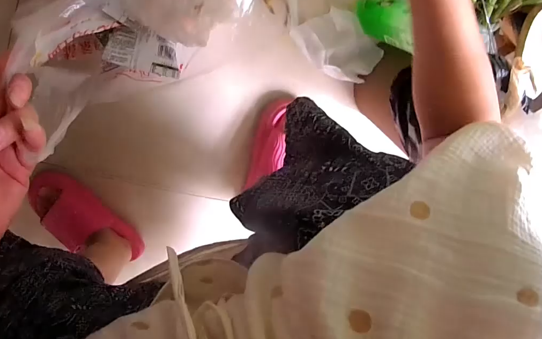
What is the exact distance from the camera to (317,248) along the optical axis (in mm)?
201

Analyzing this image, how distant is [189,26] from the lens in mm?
300

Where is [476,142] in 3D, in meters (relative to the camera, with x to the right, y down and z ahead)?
(0.161, -0.018, 0.221)

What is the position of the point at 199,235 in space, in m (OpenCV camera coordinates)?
(-0.137, 0.128, 0.616)

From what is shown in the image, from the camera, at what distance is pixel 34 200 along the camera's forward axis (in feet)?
1.49

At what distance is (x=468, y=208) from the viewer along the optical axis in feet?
0.61

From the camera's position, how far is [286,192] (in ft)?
0.94

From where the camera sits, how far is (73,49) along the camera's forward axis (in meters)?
0.35

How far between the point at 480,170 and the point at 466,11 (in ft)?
0.40

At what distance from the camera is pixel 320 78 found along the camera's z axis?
579 mm

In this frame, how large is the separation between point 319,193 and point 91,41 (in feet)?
1.15

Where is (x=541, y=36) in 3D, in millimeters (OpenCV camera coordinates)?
(539, -245, 445)

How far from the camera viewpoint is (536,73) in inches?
18.93

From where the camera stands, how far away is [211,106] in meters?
0.54

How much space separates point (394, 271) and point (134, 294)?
0.30 metres
